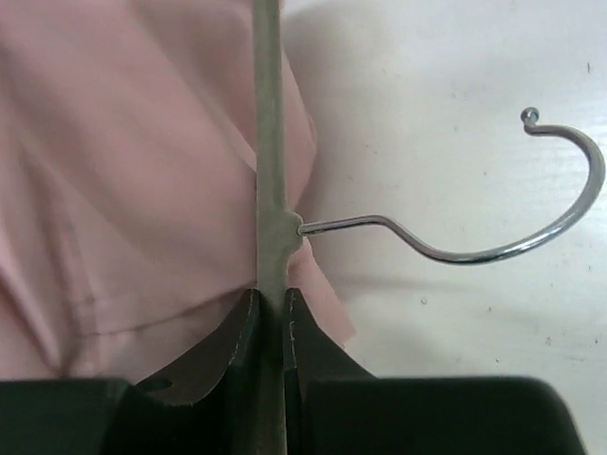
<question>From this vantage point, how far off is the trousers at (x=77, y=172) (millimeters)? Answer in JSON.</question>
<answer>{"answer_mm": 155}</answer>
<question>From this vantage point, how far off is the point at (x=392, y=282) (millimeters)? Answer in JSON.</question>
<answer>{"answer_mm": 237}</answer>
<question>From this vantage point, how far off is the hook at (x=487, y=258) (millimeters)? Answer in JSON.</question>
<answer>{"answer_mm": 211}</answer>
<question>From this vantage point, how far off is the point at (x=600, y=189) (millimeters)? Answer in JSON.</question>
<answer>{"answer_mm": 188}</answer>
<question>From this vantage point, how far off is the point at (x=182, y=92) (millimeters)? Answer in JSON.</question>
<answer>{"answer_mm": 172}</answer>
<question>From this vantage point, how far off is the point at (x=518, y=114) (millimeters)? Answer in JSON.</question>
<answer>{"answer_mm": 209}</answer>
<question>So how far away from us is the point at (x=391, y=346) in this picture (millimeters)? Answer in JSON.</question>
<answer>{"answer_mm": 234}</answer>
